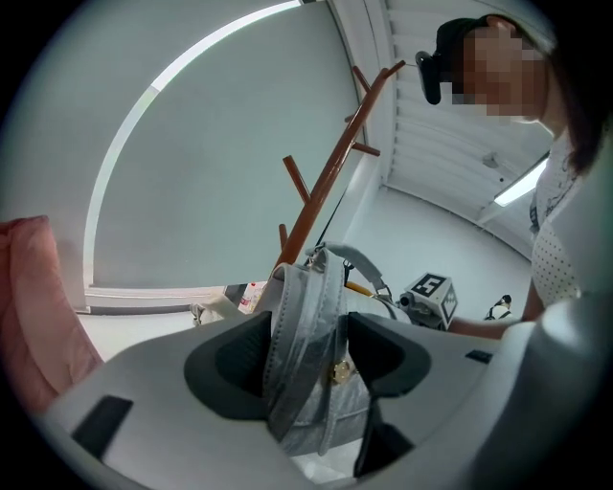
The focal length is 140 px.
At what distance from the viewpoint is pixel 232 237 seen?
26.65 inches

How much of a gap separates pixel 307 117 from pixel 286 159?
766 millimetres

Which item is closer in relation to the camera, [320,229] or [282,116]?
[282,116]

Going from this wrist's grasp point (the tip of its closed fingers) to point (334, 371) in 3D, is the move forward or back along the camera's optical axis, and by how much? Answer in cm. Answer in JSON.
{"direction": "back", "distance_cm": 3.8}

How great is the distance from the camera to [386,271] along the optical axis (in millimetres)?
2135

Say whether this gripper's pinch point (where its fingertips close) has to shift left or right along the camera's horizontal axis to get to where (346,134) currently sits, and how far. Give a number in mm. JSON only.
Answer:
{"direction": "right", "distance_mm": 75}

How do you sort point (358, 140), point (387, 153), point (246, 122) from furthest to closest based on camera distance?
1. point (387, 153)
2. point (358, 140)
3. point (246, 122)

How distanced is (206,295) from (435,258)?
2.90 m

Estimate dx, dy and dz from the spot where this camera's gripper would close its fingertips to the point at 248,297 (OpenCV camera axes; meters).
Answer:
(-0.448, 0.342, 0.884)

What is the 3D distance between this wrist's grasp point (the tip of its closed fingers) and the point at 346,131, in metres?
0.35

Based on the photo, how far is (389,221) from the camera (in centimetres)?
223.5

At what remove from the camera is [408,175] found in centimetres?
199.4

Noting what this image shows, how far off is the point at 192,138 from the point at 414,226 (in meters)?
2.76

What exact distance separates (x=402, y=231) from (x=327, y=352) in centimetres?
259.8

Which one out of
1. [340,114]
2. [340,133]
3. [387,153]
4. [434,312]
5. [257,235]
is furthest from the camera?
[387,153]

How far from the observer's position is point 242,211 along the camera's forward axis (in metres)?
0.66

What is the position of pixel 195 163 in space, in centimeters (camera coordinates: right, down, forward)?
(-39.4, -28.6, 39.4)

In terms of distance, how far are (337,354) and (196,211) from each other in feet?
2.08

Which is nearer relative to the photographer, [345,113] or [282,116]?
[282,116]

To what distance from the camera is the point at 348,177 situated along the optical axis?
1.56m

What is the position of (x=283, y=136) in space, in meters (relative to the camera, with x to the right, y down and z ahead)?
(-0.123, -0.558, 0.640)

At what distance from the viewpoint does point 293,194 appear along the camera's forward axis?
0.92 metres

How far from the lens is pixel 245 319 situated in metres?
0.07

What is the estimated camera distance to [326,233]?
167.1 centimetres

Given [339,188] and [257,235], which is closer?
[257,235]

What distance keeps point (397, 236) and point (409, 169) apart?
111.3 centimetres

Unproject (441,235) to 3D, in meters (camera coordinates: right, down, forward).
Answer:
(2.184, -0.134, 1.871)
